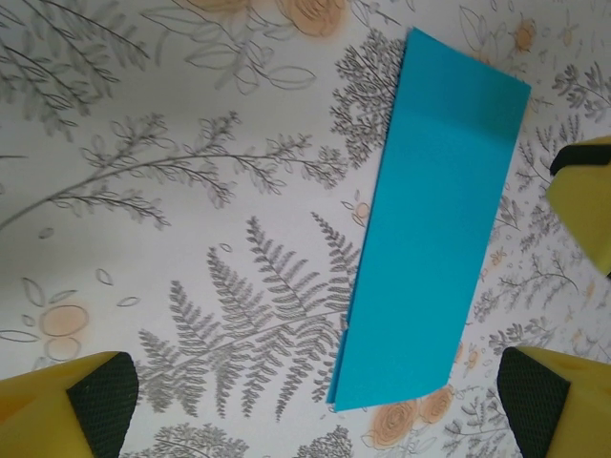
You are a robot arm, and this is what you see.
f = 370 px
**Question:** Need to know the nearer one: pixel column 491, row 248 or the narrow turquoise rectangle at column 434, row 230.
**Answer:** The narrow turquoise rectangle at column 434, row 230

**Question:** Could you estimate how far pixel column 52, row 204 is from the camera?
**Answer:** 0.112 metres

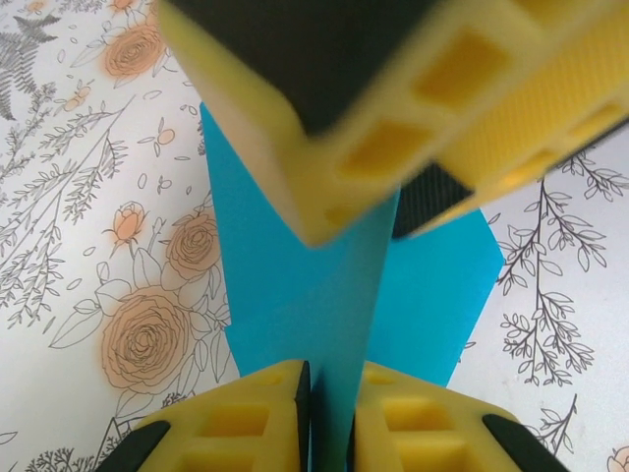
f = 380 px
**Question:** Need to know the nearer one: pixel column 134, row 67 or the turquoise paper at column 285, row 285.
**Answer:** The turquoise paper at column 285, row 285

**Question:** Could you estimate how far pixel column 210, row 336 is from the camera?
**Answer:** 0.142 metres

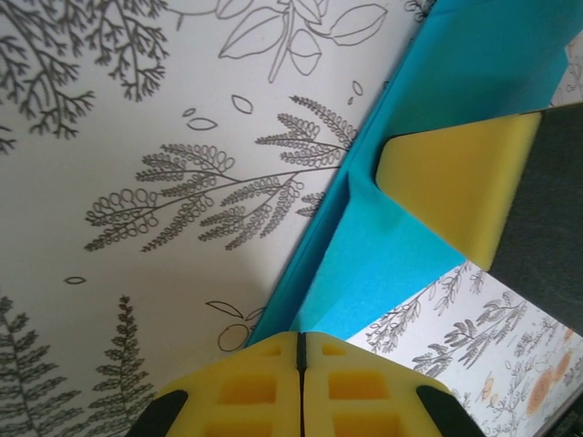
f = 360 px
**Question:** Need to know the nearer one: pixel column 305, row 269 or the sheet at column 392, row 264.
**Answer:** Pixel column 305, row 269

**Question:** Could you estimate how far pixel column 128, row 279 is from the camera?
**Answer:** 0.074 metres

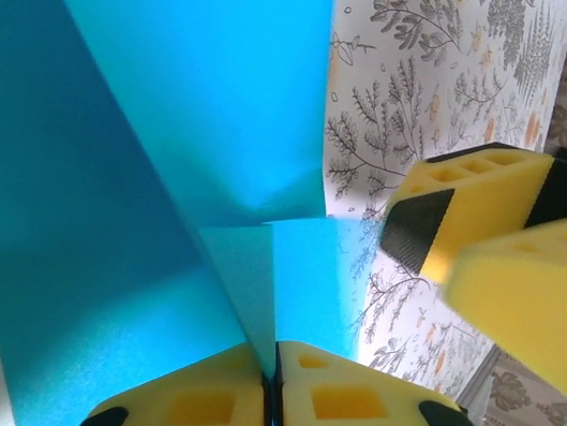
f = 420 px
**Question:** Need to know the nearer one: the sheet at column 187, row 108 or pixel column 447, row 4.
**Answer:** The sheet at column 187, row 108

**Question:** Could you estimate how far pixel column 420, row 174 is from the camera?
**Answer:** 0.140 metres

